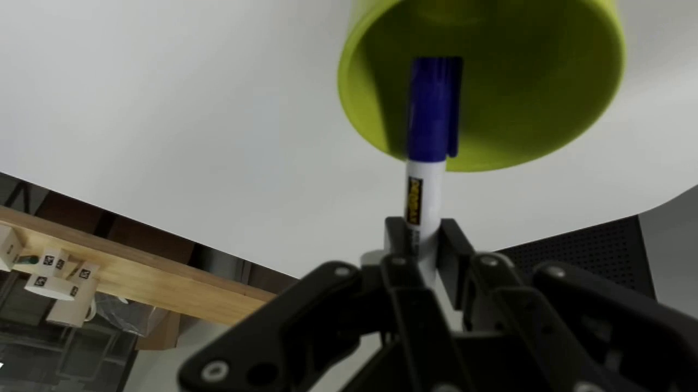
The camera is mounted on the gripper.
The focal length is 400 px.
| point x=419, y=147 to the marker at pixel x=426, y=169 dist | 8 millimeters. |
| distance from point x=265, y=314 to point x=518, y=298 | 64 millimeters. |
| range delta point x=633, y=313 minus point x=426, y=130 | -45 millimeters. |
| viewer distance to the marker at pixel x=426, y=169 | 149 millimeters. |
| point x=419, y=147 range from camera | 148 millimeters. |
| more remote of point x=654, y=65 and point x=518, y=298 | Point x=654, y=65. |
